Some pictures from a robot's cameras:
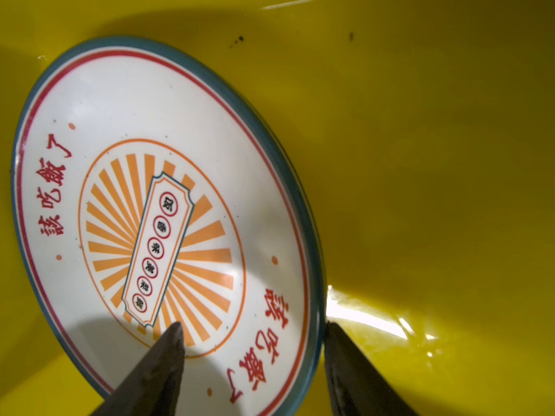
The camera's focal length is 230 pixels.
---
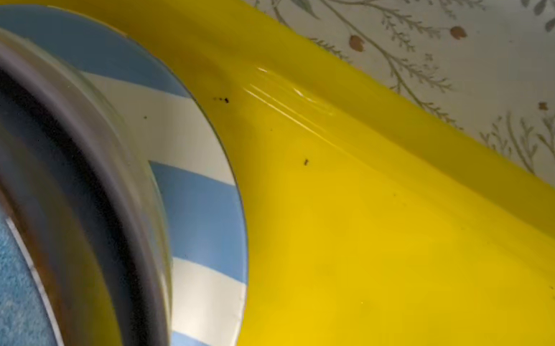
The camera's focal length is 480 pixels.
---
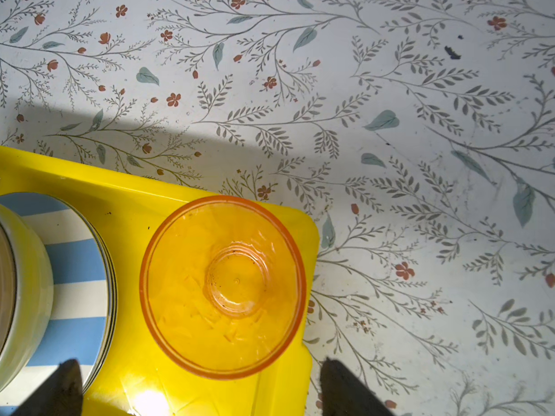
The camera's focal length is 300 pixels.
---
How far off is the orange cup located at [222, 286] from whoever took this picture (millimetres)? 281
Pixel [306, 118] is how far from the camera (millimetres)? 326
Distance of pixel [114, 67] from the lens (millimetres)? 327
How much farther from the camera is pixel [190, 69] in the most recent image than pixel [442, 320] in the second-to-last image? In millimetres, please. 59
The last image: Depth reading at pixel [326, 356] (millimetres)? 283
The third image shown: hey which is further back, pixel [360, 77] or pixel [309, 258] pixel [360, 77]
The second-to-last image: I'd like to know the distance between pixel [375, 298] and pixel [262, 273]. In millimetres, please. 52
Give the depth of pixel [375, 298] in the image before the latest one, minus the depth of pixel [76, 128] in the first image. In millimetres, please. 149
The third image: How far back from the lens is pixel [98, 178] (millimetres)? 201
